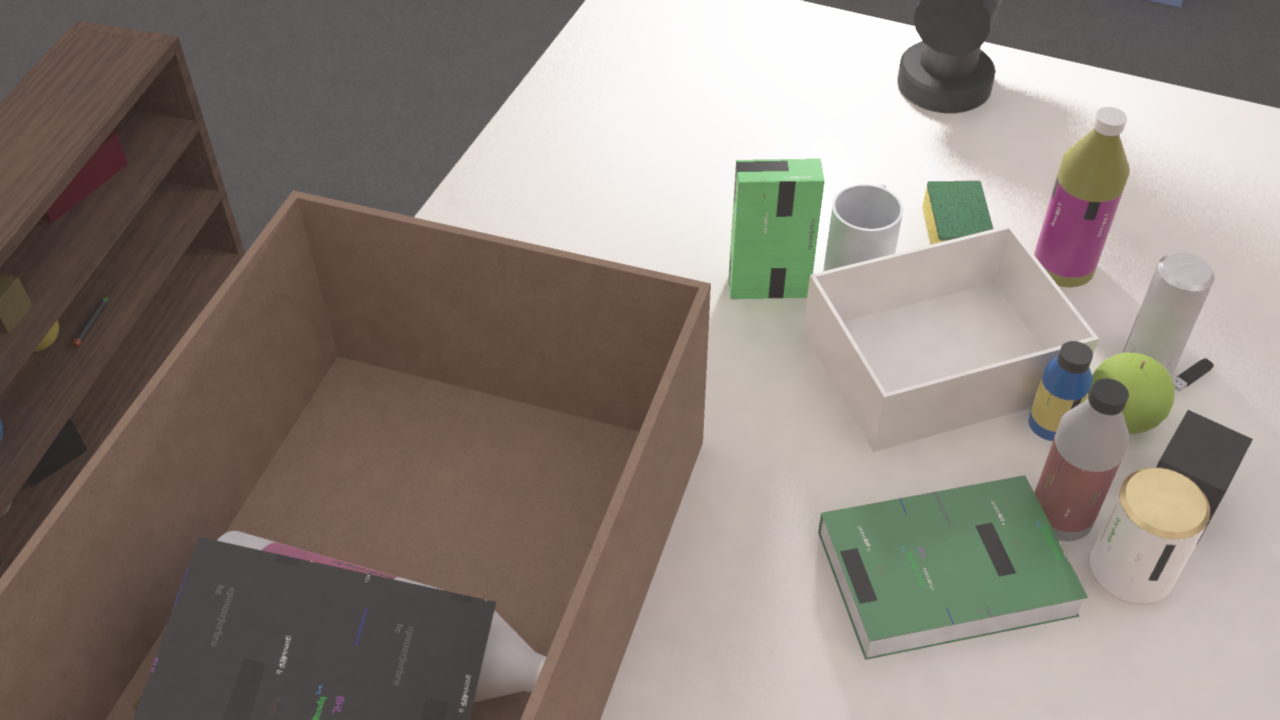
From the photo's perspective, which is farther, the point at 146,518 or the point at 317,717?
the point at 146,518

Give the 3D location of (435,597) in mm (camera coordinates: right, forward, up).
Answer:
(-163, 1059, -189)

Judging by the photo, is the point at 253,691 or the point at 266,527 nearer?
the point at 253,691

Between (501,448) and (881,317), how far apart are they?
430 mm

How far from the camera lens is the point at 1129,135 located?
5.313 ft

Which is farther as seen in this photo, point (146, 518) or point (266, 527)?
point (266, 527)

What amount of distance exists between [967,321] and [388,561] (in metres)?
0.65

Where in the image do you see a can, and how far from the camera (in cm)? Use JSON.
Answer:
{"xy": [1170, 308], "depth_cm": 128.0}

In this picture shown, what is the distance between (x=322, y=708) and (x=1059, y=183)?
2.917 ft

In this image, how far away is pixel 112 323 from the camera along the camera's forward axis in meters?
1.81

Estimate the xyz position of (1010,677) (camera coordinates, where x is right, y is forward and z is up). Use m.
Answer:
(0.316, 1.132, -0.271)

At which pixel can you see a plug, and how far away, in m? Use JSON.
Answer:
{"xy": [1192, 374], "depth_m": 1.348}

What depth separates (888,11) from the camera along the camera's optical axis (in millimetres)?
3030

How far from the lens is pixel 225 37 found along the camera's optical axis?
2.97 meters

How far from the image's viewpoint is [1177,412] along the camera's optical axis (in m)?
1.33

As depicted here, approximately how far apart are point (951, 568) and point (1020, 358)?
227 millimetres

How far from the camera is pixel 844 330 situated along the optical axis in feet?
4.23

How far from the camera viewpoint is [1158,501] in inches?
44.06

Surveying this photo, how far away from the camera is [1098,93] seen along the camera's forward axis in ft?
5.50
